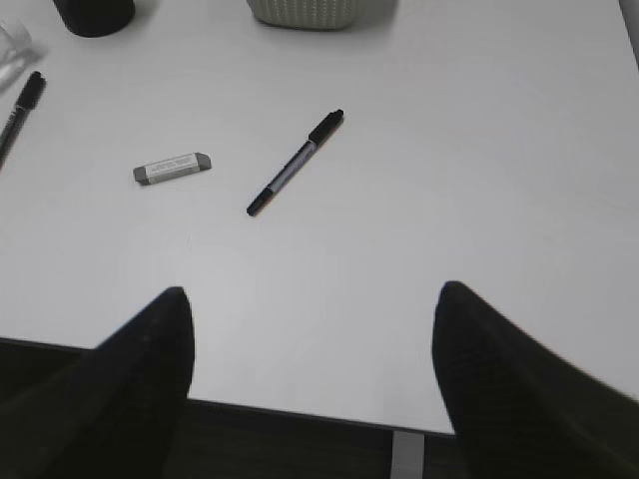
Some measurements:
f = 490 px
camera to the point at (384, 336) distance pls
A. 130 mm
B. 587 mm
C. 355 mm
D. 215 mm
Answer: C. 355 mm
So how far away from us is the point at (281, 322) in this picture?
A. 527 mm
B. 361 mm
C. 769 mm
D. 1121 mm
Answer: B. 361 mm
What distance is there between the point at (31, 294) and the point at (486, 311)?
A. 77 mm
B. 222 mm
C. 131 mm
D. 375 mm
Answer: D. 375 mm
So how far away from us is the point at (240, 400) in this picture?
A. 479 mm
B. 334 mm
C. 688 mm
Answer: B. 334 mm
